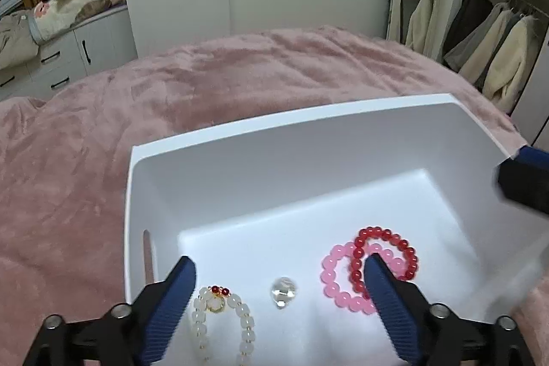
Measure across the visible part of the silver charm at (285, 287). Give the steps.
True size ~ 2.2 cm
Endpoints: (273, 300), (293, 281)
Size in pixels = sqrt((293 - 273)**2 + (300 - 281)**2) = 28 px
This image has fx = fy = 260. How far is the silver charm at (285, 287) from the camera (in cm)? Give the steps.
Depth = focal length * true size / size in pixels = 260 * 2.2 / 28 = 20.4 cm
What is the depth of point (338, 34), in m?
0.474
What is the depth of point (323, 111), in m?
0.180
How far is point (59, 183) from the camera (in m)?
0.236
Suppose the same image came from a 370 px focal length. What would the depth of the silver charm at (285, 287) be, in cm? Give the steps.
Depth = focal length * true size / size in pixels = 370 * 2.2 / 28 = 29.1 cm
